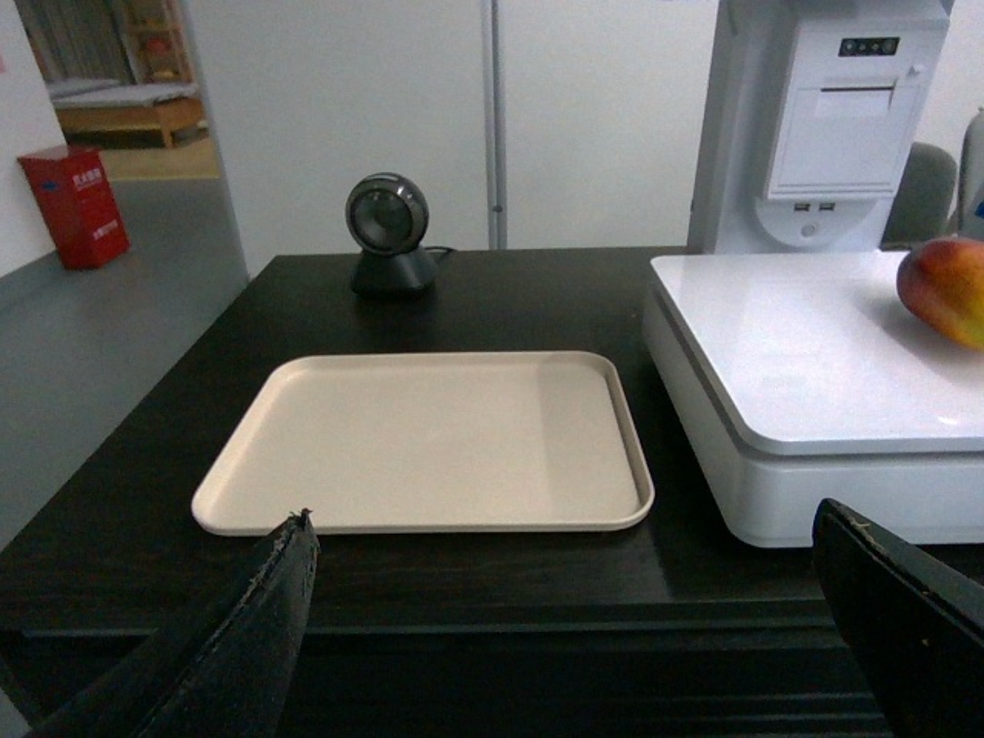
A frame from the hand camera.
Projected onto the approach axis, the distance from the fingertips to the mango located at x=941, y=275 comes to 29.8 centimeters.
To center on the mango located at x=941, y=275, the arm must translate right.
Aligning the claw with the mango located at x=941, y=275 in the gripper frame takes 27.3 centimeters to the right and 7.1 centimeters down.
